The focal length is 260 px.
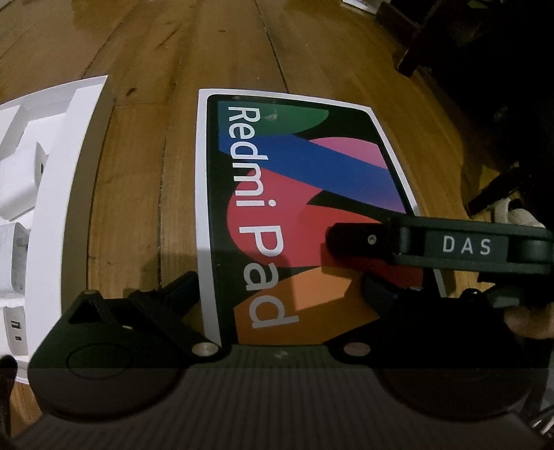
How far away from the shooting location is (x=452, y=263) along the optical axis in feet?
0.303

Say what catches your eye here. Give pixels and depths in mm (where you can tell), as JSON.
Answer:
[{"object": "white box tray", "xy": [66, 194]}, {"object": "wooden desk", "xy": [145, 145], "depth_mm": 200}, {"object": "Redmi Pad box lid", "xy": [305, 208], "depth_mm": 174}]

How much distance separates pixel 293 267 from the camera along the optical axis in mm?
153

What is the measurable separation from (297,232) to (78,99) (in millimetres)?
240

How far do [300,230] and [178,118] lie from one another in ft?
0.528

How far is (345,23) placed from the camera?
0.507 m

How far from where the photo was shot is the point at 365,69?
38.2 cm

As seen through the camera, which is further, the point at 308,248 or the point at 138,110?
the point at 138,110

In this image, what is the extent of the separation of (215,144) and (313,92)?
6.97 inches

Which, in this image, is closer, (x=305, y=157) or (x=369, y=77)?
(x=305, y=157)

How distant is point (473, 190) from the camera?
314 mm

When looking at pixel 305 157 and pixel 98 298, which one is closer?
pixel 98 298

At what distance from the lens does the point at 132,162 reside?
0.623ft

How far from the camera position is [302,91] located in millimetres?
292

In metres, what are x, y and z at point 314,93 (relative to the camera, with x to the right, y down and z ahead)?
(0.044, -0.156, 0.297)

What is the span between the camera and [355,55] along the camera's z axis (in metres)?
0.403

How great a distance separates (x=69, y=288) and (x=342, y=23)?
70.9 centimetres

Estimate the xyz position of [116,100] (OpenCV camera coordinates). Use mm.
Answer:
(-173, -124, 214)
